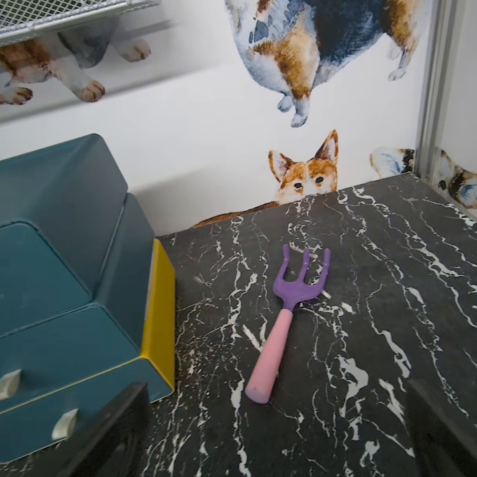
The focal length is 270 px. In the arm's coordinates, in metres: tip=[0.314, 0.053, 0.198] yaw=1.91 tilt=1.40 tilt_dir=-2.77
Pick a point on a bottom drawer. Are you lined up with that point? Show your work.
Bottom drawer: pixel (15, 433)
Where the gripper would land if it went straight down: below the image
Gap right in the image ≈ -0.297 m
Gap up in the image ≈ 0.059 m
Image right, in the arm's axes = (cos(yaw), sin(yaw)) = (cos(1.91), sin(1.91)) = (-0.333, 0.943)
Image up, in the arm's axes = (-sin(yaw), cos(yaw)) = (-0.943, -0.333)
Move = gap right × image right + gap up × image up = -0.297 × (-0.333, 0.943) + 0.059 × (-0.943, -0.333) = (0.043, -0.300) m
Target = tip + move = (0.314, 0.053) + (0.043, -0.300) = (0.357, -0.247) m
Length of the move = √(0.043² + (-0.300)²) = 0.303 m
Lined up (within 0.02 m)? 0.303 ≥ 0.02, so no
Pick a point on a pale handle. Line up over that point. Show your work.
Pale handle: pixel (267, 366)
Where the gripper would land if it went straight down: below the image
Gap right in the image ≈ -0.047 m
Gap up in the image ≈ 0.108 m
Image right, in the arm's axes = (cos(yaw), sin(yaw)) = (cos(1.91), sin(1.91)) = (-0.333, 0.943)
Image up, in the arm's axes = (-sin(yaw), cos(yaw)) = (-0.943, -0.333)
Move = gap right × image right + gap up × image up = -0.047 × (-0.333, 0.943) + 0.108 × (-0.943, -0.333) = (-0.086, -0.080) m
Target = tip + move = (0.314, 0.053) + (-0.086, -0.080) = (0.228, -0.027) m
Length of the move = √((-0.086)² + (-0.080)²) = 0.117 m
Lined up already (within 0.02 m)? 0.117 ≥ 0.02, so no
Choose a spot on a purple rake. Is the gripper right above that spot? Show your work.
Purple rake: pixel (293, 292)
Where the gripper would land if it went straight down: below the image
Gap right in the image ≈ -0.016 m
Gap up in the image ≈ 0.208 m
Image right, in the arm's axes = (cos(yaw), sin(yaw)) = (cos(1.91), sin(1.91)) = (-0.333, 0.943)
Image up, in the arm's axes = (-sin(yaw), cos(yaw)) = (-0.943, -0.333)
Move = gap right × image right + gap up × image up = -0.016 × (-0.333, 0.943) + 0.208 × (-0.943, -0.333) = (-0.191, -0.084) m
Target = tip + move = (0.314, 0.053) + (-0.191, -0.084) = (0.123, -0.031) m
Length of the move = √((-0.191)² + (-0.084)²) = 0.209 m
Lined up (within 0.02 m)? 0.209 ≥ 0.02, so no
